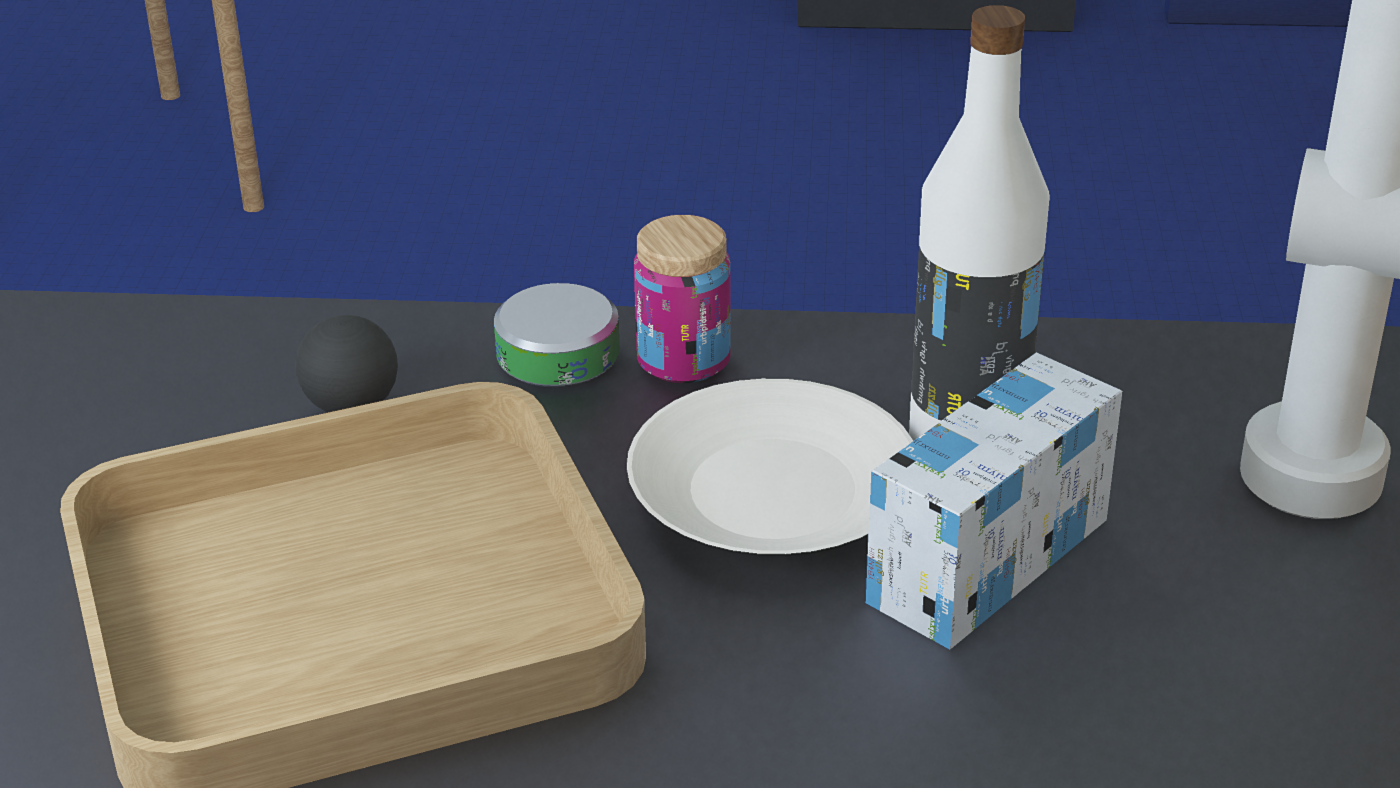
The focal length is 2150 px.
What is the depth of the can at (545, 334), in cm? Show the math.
Physical size ≈ 8.3 cm
Endpoints: (495, 337), (618, 332)
Apparent size = √((618 − 495)² + (337 − 332)²) = 123 px
Distance from the camera = focal length × physical size / apparent size = 2150 × 8.3 / 123 = 145.1 cm
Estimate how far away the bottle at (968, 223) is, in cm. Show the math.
Physical size ≈ 7.4 cm
Endpoints: (921, 220), (1046, 228)
Apparent size = √((1046 − 921)² + (228 − 220)²) = 125 px
Distance from the camera = focal length × physical size / apparent size = 2150 × 7.4 / 125 = 127.3 cm
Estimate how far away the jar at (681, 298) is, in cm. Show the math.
Physical size ≈ 11.2 cm
Endpoints: (680, 215), (684, 382)
Apparent size = √((684 − 680)² + (382 − 215)²) = 167 px
Distance from the camera = focal length × physical size / apparent size = 2150 × 11.2 / 167 = 144.2 cm
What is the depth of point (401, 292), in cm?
274.2
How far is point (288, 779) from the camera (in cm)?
114.7
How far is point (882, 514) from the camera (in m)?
1.22
